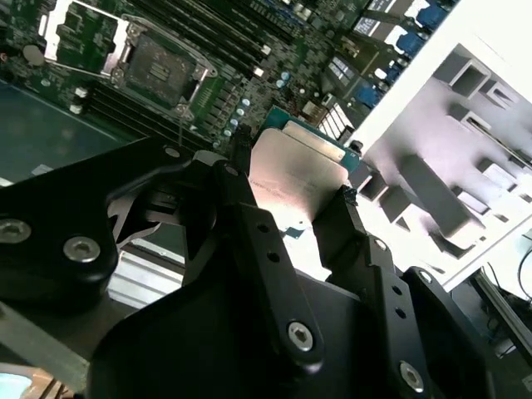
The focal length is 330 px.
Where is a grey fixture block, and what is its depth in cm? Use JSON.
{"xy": [459, 226], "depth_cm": 29.4}
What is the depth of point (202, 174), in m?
0.113
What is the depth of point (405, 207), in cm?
40.5
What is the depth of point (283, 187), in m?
0.148
